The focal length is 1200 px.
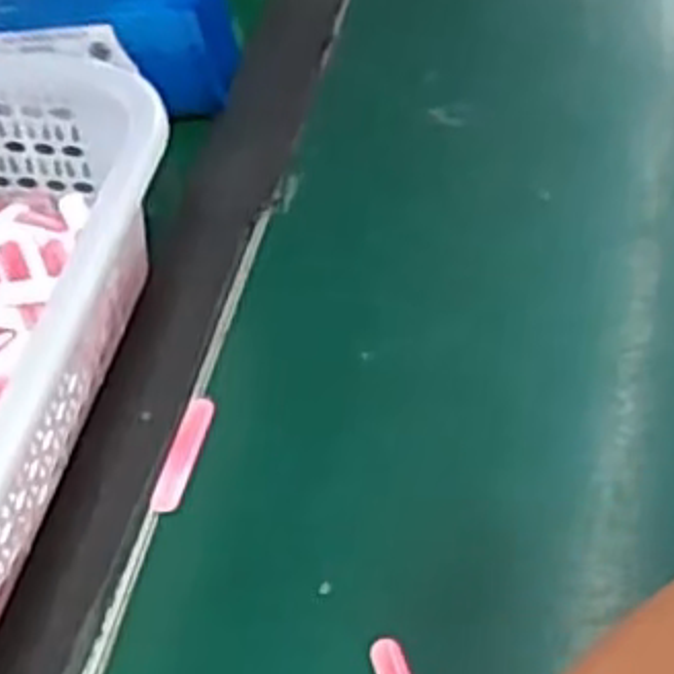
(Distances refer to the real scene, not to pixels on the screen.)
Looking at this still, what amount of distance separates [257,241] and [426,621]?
20.0 cm

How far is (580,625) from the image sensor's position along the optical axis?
1.292 feet

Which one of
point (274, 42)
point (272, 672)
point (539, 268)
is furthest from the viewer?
point (274, 42)

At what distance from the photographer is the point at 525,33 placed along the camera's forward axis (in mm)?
594

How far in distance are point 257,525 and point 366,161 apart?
0.649 ft

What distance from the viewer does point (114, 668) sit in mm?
415

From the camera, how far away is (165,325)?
51.6cm

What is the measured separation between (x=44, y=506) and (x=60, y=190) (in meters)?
0.15

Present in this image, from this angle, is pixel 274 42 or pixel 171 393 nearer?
pixel 171 393

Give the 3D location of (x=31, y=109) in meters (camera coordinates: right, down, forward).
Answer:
(-0.121, -0.090, 0.520)

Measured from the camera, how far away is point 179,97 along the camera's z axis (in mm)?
599

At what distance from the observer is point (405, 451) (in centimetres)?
45.7

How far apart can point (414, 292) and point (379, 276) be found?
1.9 cm

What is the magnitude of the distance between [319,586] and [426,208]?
0.617 feet

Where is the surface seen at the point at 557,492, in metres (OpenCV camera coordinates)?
(0.081, 0.057, 0.431)

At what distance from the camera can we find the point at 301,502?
44.7cm

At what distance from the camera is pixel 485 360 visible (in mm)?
474

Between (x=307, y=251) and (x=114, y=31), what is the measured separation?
13.9cm

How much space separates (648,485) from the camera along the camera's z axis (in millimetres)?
424

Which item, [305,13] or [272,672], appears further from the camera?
[305,13]

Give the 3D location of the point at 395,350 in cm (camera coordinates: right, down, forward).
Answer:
(2.4, 0.6, 48.8)

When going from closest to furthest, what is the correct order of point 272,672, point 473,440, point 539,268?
point 272,672 → point 473,440 → point 539,268
